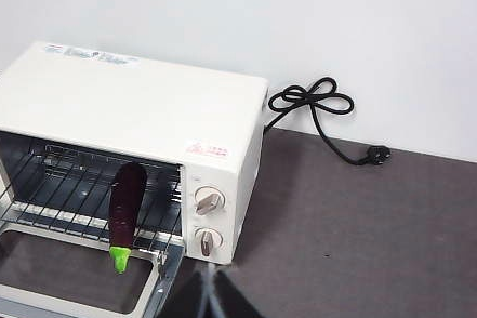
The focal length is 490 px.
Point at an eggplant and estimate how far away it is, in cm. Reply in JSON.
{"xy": [126, 206], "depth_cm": 63.0}
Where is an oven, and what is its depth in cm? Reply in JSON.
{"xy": [126, 92], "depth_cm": 65.8}
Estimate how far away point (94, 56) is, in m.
0.722
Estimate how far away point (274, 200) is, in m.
0.811
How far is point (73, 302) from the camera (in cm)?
61.1
